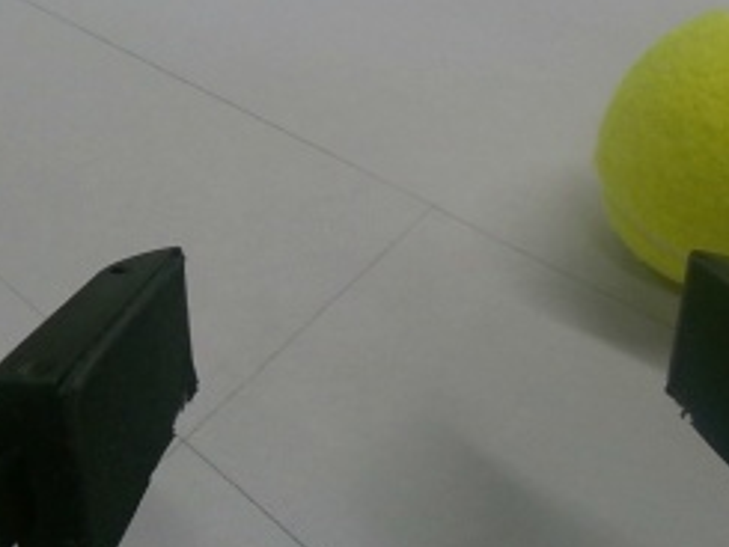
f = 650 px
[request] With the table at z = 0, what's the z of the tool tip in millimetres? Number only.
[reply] 42
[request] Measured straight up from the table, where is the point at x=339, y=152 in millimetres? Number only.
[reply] 0
